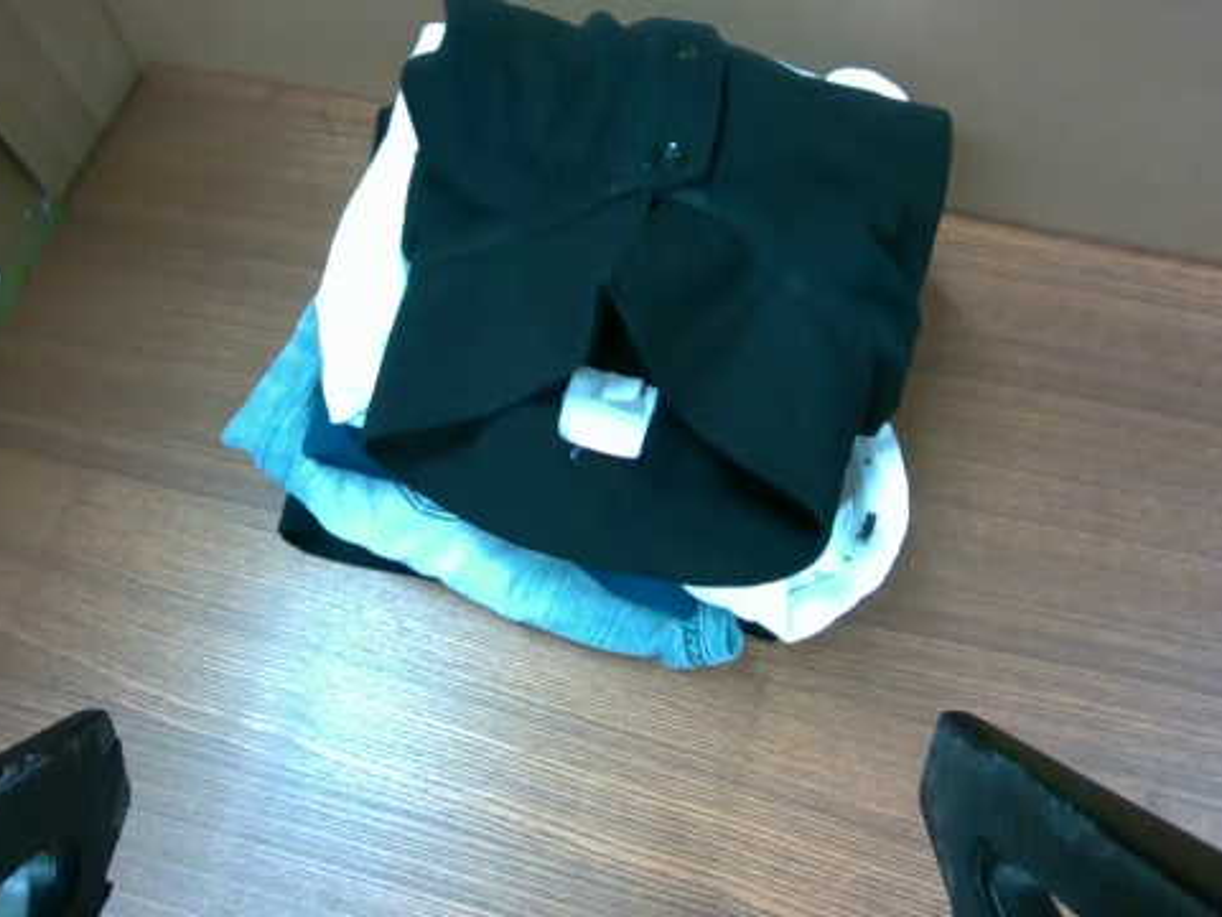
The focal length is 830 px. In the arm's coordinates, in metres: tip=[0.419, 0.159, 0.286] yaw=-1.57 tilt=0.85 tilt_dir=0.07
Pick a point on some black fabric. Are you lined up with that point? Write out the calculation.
Black fabric: at (673, 212)
Where the gripper would land if it went straight down: (578, 791)
Error right in the image ≈ 0.035 m
Error up in the image ≈ 0.170 m
Image right, in the arm's axes = (cos(yaw), sin(yaw)) = (cos(-1.57), sin(-1.57)) = (0.001, -1.000)
Image up, in the arm's axes = (-sin(yaw), cos(yaw)) = (1.000, 0.001)
Move = error right × image right + error up × image up = 0.035 × (0.001, -1.000) + 0.170 × (1.000, 0.001) = (0.170, -0.035) m
New position = tip + move = (0.419, 0.159) + (0.170, -0.035) = (0.589, 0.124) m
Length of the move = √(0.170² + (-0.035)²) = 0.174 m
Lined up (within 0.02 m)? 0.174 ≥ 0.02, so no
